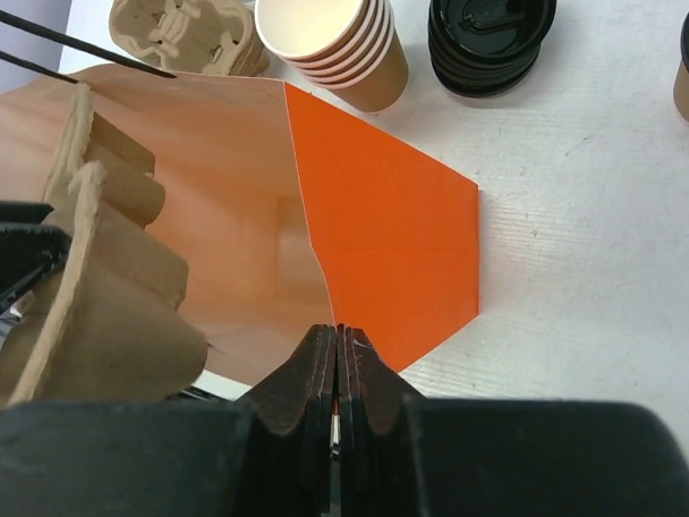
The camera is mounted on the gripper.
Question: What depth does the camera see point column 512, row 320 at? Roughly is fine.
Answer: 37 cm

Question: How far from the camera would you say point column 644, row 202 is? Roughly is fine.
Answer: 33 cm

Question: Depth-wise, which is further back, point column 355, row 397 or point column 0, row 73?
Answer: Point column 0, row 73

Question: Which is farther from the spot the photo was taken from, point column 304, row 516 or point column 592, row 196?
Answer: Point column 592, row 196

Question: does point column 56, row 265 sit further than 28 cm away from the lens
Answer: No

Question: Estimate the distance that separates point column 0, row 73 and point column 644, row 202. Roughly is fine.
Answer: 81 cm

